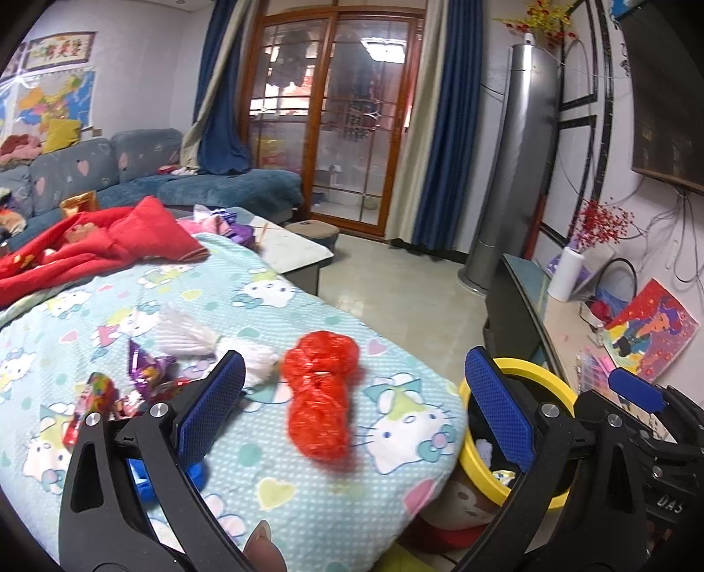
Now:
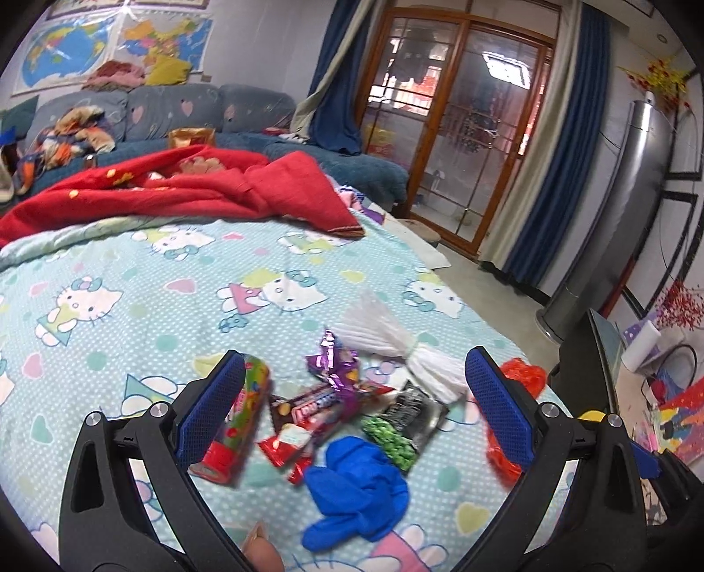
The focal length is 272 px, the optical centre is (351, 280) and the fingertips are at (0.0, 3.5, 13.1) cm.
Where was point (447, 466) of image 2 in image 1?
[248, 443]
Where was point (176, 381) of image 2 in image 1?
[67, 402]
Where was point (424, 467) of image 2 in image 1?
[225, 445]
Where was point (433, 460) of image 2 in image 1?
[234, 438]
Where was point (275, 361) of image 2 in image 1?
[122, 376]
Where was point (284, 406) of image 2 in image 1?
[119, 404]
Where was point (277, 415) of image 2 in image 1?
[117, 411]
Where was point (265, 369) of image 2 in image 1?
[108, 380]
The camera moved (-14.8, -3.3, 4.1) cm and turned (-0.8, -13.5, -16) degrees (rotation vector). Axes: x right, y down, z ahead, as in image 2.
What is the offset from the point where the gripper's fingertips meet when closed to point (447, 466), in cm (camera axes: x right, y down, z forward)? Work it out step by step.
Same point in image 1: (248, 443)
Lens distortion: too large to triangulate
Depth ≈ 16.3 cm
Right of the camera ≈ 7.4 cm
Down from the camera ≈ 14.3 cm
Offset = (right, down, depth) − fingertips = (7.4, 14.3, 16.3) − (0.0, 3.5, 13.1) = (7.4, 10.8, 3.2) cm
If I closed now, would that point be between the fingertips? no
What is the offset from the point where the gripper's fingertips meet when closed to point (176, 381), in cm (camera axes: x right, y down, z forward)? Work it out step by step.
Same point in image 1: (67, 402)
Lens distortion: significant, but it mostly cancels in the depth
Without the rotation = (67, 402) rotated by (0.8, 13.5, 16) degrees = (160, 316)
Parallax in y = 316 − 381 = -65 px
Pixels from centre = 316 − 280 = 36 px
Depth = (focal length × move down − pixels from centre × move ahead) / parallax = (272 × (-3.3) − 36 × 4.1) / (-65) = (-897.6 − 147.6) / (-65) = -1045.2 / (-65) = 16.1 cm
Right of the camera ≈ -13.0 cm
Down from the camera ≈ 7.5 cm
Offset = (right, down, depth) − fingertips = (-13.0, 7.5, 16.1) − (0.0, 3.5, 13.1) = (-13.0, 4.0, 3.0) cm
If I closed now, would that point be between the fingertips? no
